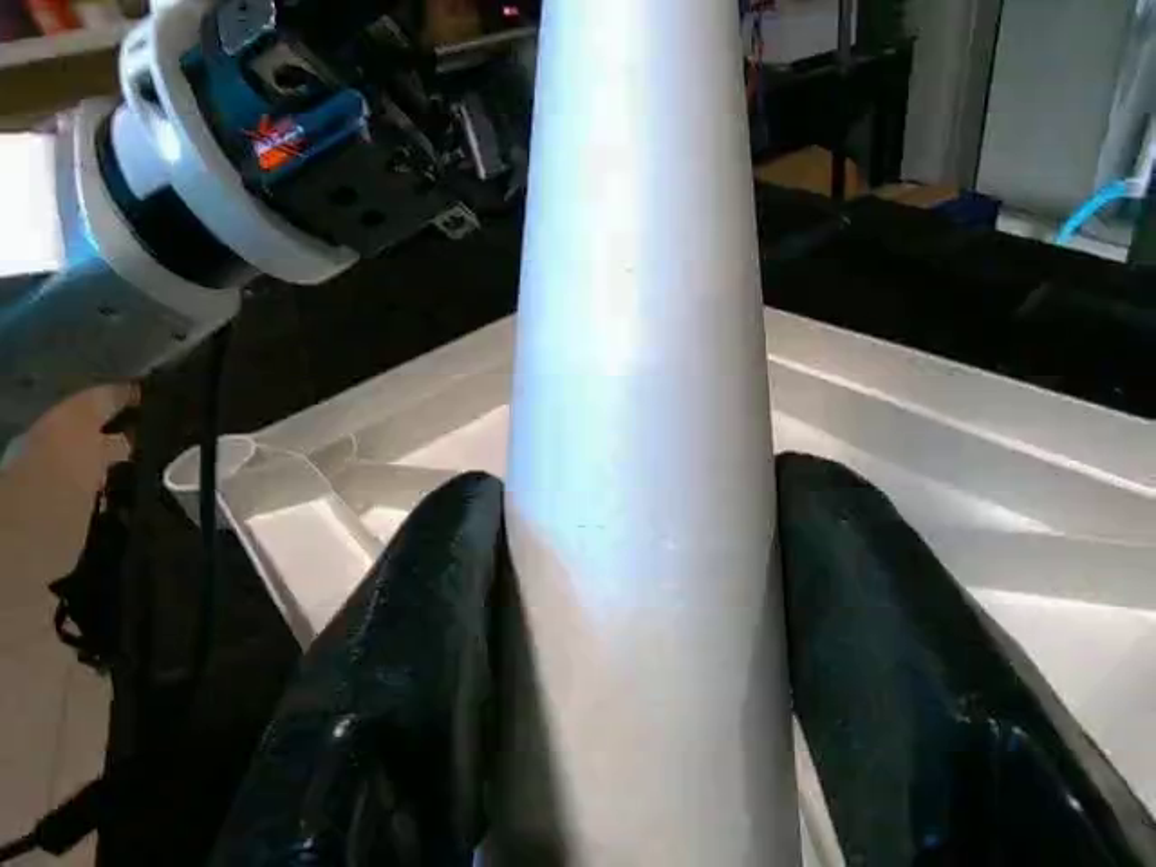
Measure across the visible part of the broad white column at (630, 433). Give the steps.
Actual size ≈ 3.6 cm
Edges: (512, 433), (770, 433)
Apparent size = 770 − 512 = 258 px
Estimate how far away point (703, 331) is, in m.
0.093
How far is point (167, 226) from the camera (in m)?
0.199
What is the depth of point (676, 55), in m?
0.104
